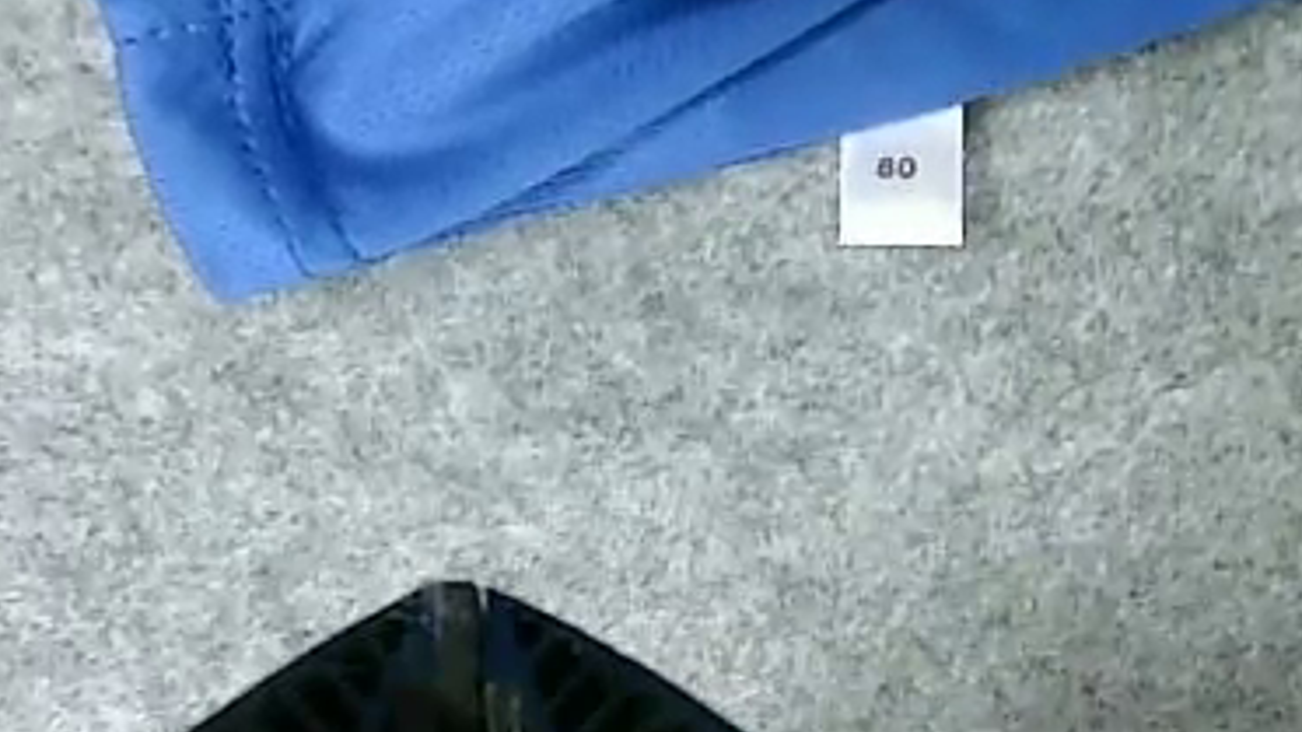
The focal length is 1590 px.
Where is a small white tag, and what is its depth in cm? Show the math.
Pixel: (901, 169)
Edges: (841, 176), (960, 176)
Apparent size = 960 − 841 = 119 px
Actual size ≈ 1.4 cm
Depth = focal length × actual size / apparent size = 1590 × 1.4 / 119 = 18.7 cm
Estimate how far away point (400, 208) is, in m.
0.183
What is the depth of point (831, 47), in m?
0.178
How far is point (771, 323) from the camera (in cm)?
19.7
